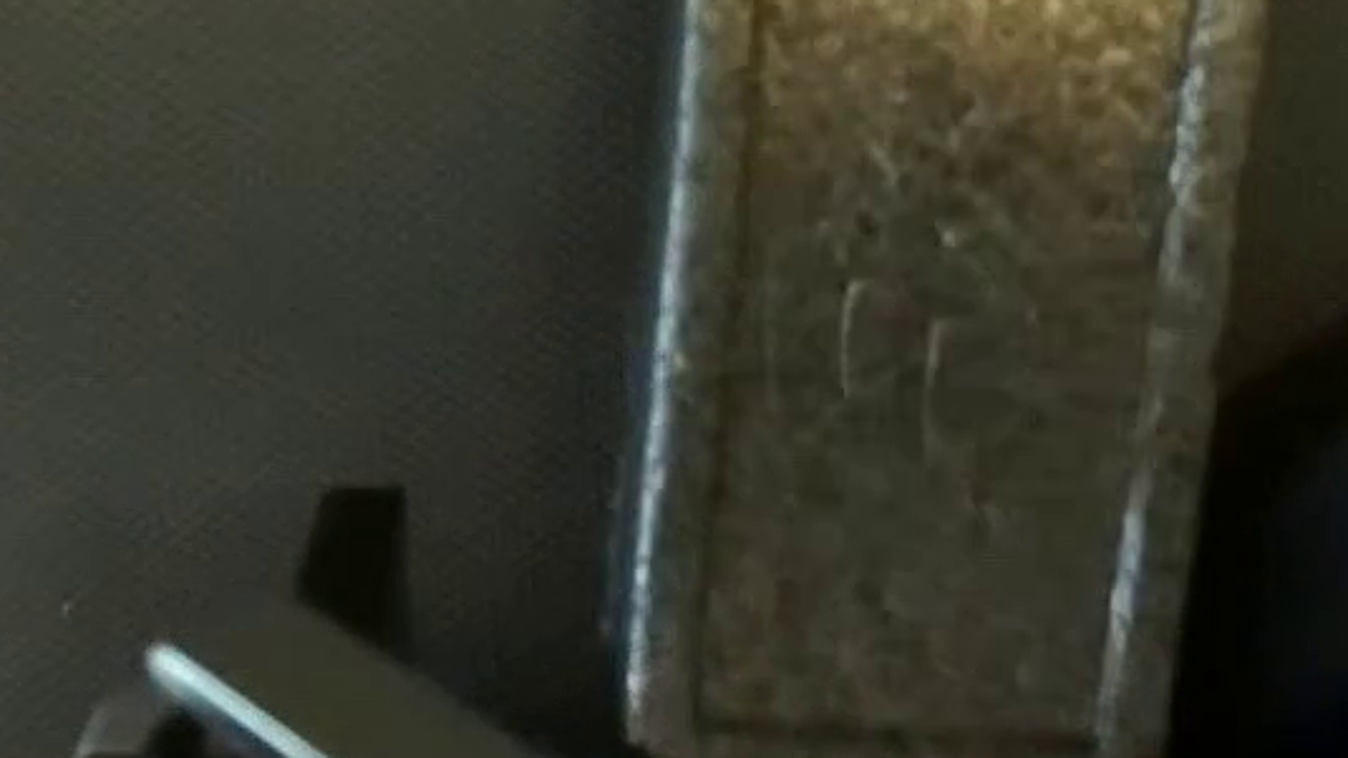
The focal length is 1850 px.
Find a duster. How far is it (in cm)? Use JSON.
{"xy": [953, 134], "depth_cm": 15.4}
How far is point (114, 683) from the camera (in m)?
0.19
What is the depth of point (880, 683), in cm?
16.3
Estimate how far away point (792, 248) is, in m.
0.16
